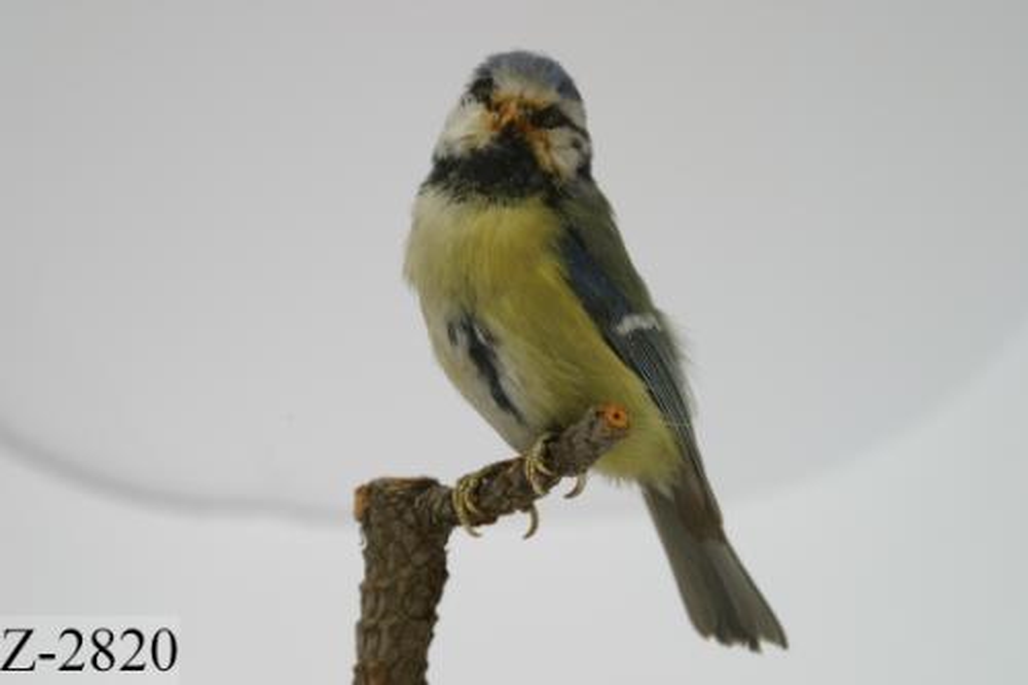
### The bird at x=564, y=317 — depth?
32.3 cm

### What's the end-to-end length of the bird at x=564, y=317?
10.3 cm

